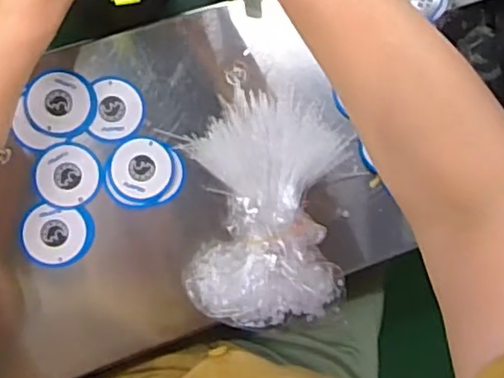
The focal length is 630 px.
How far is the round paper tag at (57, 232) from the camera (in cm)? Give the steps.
Opposite edges: (19, 235), (94, 235)
Actual size ~ 5.4 cm
Size in the image = 94 - 19 = 75 px
Distance from the camera = focal length * actual size / size in the image = 630 * 5.4 / 75 = 45.4 cm
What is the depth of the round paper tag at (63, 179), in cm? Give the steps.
Opposite edges: (33, 175), (100, 175)
Actual size ~ 4.9 cm
Size in the image = 100 - 33 = 67 px
Distance from the camera = focal length * actual size / size in the image = 630 * 4.9 / 67 = 46.1 cm
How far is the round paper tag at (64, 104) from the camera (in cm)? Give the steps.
Opposite edges: (24, 102), (95, 102)
Actual size ~ 5.3 cm
Size in the image = 95 - 24 = 71 px
Distance from the camera = focal length * actual size / size in the image = 630 * 5.3 / 71 = 47.0 cm
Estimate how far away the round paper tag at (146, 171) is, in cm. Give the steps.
Opposite edges: (106, 176), (176, 176)
Actual size ~ 5.2 cm
Size in the image = 176 - 106 = 70 px
Distance from the camera = focal length * actual size / size in the image = 630 * 5.2 / 70 = 46.8 cm
